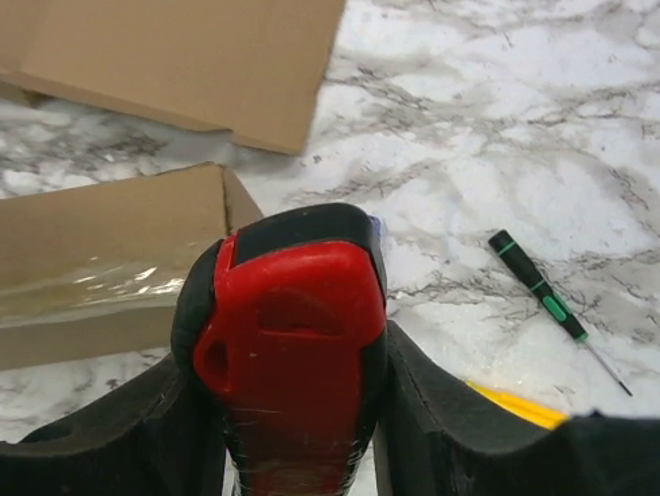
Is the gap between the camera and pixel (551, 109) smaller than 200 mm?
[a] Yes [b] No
b
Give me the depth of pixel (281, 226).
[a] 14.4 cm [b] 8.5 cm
b
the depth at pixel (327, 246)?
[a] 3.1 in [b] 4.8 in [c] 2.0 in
a
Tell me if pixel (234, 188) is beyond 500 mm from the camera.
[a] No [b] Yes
a
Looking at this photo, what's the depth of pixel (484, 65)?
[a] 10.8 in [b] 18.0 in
b
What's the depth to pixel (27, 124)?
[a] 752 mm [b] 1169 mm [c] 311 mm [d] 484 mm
d
